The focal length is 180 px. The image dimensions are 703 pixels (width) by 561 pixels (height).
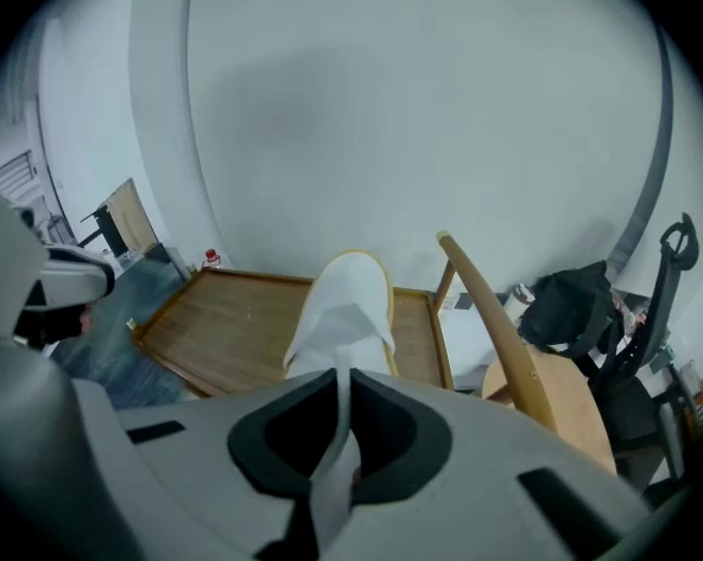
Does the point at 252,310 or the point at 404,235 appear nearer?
the point at 252,310

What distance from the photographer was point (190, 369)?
22.8cm

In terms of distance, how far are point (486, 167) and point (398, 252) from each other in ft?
1.106

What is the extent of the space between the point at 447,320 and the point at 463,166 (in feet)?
1.701

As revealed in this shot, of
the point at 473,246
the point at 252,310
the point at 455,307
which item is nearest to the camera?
the point at 252,310

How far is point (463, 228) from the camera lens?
1.516 feet

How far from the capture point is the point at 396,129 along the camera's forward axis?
0.333 meters

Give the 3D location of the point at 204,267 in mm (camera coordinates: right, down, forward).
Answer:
(-452, -42, 458)

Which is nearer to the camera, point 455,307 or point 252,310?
point 252,310

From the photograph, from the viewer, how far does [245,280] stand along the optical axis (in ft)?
1.411

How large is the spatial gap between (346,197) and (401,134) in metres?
0.206

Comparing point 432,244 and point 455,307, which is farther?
point 455,307

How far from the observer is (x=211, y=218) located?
0.489m

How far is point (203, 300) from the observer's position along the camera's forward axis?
0.368 meters

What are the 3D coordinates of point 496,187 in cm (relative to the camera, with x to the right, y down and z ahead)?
(39.0, -24.8, 37.4)

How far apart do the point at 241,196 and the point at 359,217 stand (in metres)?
0.358

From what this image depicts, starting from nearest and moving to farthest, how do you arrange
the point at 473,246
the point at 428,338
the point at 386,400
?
the point at 386,400 < the point at 428,338 < the point at 473,246

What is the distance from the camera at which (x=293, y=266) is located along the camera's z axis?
59.3 cm

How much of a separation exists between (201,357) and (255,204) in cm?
43.0

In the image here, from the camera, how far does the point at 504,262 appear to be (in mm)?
509

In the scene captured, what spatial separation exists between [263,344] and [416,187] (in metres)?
0.493

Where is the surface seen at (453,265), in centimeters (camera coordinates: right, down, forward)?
(17.4, -2.7, 28.5)

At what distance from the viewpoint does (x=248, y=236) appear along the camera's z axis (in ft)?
1.752
